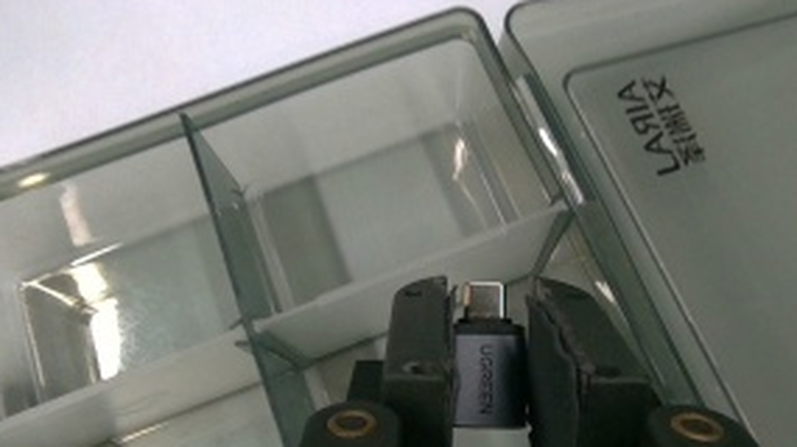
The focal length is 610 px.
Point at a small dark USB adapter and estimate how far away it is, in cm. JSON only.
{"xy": [487, 336], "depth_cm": 9.1}
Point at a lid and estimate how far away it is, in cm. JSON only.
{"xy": [776, 93], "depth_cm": 16.1}
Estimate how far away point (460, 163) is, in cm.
16.2
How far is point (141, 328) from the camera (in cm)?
15.2
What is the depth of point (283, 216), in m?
0.159
